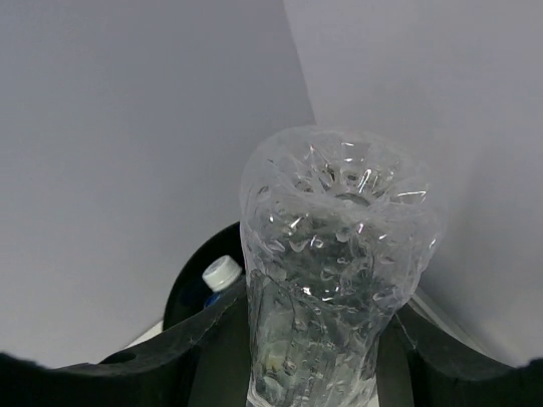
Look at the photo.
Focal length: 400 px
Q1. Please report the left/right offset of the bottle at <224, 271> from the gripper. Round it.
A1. Left 9 cm

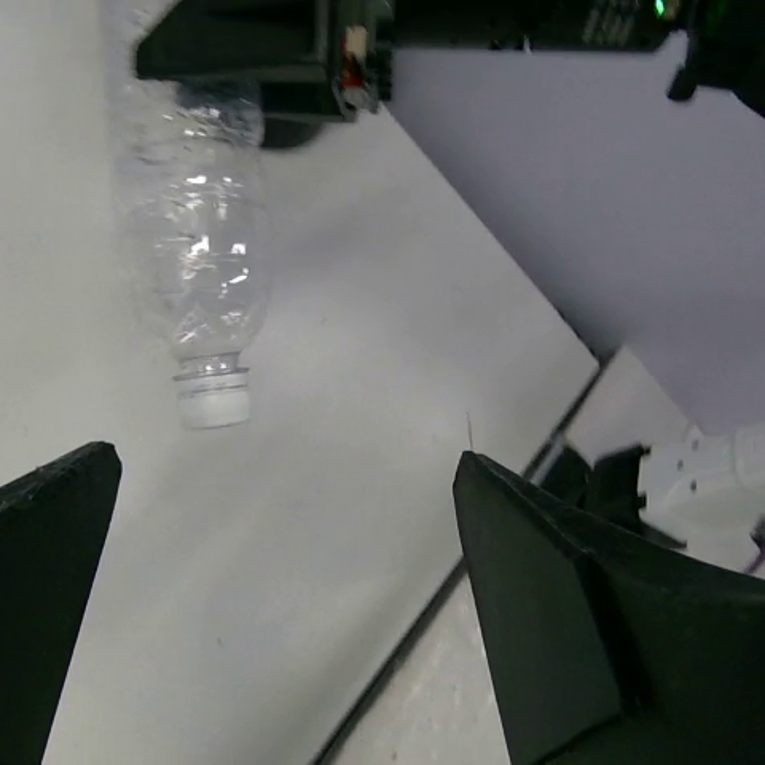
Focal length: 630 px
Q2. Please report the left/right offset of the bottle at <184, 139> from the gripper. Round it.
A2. Left 4 cm

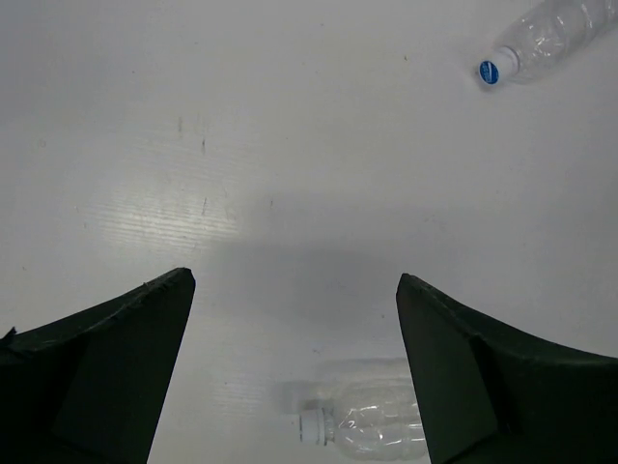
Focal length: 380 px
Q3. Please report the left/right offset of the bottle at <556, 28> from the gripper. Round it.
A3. Right 24 cm

